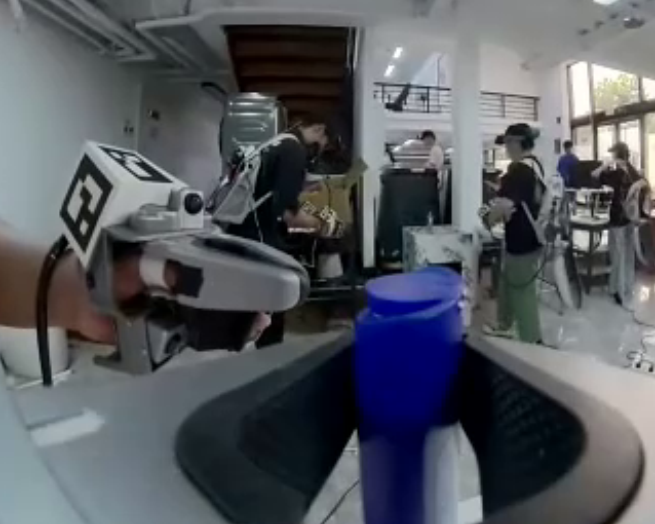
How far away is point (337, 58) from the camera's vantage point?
291.3cm

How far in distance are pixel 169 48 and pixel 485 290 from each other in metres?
4.198

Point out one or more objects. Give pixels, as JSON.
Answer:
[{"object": "bottle", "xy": [409, 451]}]

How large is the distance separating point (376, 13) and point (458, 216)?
2.010 m

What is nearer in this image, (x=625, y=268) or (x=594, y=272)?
(x=625, y=268)

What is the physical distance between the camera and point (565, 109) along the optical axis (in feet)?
11.858

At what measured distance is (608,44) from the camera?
2007 mm

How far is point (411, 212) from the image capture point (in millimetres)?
2881

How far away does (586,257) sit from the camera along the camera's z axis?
8.670ft

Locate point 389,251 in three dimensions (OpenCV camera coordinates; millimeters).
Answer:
(592, -91, 3017)

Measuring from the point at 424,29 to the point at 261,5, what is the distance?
1534 millimetres

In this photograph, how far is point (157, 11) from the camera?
2212mm

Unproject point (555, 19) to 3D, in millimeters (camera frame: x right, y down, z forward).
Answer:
(2186, -2383, 1917)

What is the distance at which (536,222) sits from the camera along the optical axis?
1623 millimetres

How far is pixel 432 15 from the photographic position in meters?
2.065

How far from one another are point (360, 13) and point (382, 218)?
6.292ft

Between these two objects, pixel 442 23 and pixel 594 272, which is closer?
pixel 442 23
